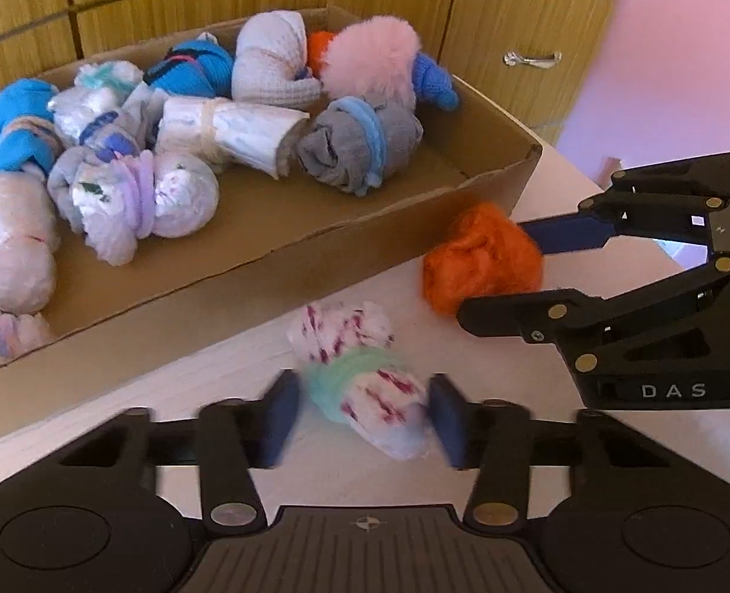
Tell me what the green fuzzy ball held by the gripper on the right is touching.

The fuzzy ball held by the gripper on the right is orange, not green, and it is touching the gripper's jaws.

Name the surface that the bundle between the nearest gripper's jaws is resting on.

A pale tabletop

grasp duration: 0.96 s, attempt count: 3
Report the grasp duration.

0.96 s

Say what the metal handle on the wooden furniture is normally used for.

Pulling it open

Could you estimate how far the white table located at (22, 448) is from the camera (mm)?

127 mm

